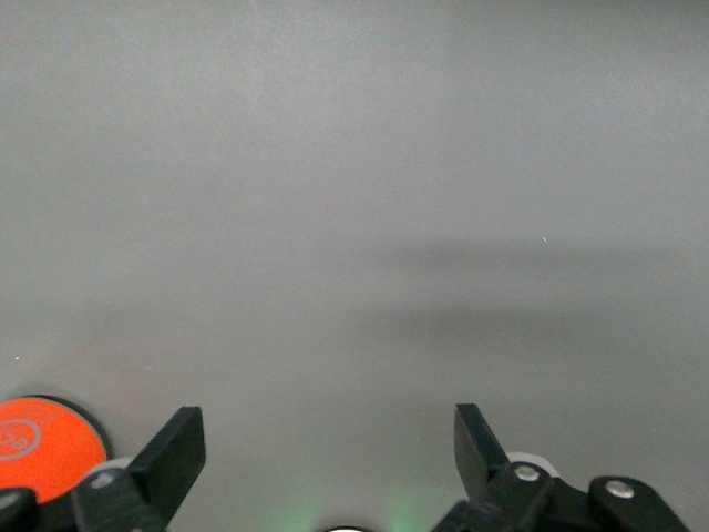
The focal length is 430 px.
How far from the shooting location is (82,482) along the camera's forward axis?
0.359 ft

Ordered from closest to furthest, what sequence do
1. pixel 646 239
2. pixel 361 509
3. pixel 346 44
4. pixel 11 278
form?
pixel 346 44 < pixel 646 239 < pixel 11 278 < pixel 361 509

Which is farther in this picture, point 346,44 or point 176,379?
point 176,379

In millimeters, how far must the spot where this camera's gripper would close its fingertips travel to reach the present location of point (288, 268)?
385

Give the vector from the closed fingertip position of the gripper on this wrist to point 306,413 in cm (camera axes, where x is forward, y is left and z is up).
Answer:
(42.8, 6.1, -13.6)

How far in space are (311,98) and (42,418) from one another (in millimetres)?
532

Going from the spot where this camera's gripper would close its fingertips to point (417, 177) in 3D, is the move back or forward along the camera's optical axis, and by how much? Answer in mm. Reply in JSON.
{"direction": "forward", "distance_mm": 336}

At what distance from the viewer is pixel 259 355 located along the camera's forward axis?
0.569 metres

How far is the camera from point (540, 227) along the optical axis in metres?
0.512

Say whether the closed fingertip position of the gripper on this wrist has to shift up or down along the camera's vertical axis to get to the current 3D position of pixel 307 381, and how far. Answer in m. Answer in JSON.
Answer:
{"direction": "down", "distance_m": 0.087}

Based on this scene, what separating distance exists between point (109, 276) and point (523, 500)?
0.574 m

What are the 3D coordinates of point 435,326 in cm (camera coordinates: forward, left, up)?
(55.2, -10.0, -7.1)

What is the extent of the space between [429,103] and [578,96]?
0.165 m

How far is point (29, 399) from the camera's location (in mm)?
559

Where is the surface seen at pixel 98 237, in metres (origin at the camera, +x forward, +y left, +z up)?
(0.532, 0.325, 0.041)

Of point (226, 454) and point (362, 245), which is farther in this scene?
point (226, 454)

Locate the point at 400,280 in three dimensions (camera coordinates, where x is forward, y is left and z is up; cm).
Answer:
(53.6, -5.3, -1.3)

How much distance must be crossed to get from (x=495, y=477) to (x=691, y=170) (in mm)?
538

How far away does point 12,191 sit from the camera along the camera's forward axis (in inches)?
20.43

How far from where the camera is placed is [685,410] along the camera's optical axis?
22.38 inches

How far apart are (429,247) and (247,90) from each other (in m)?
0.277

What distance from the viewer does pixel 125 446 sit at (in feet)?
2.003

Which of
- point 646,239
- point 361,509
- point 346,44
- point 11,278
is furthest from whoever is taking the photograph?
point 361,509

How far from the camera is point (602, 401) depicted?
1.871 feet

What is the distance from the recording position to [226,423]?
1.964ft

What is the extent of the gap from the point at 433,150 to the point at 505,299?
206 millimetres

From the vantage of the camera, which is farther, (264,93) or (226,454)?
(226,454)
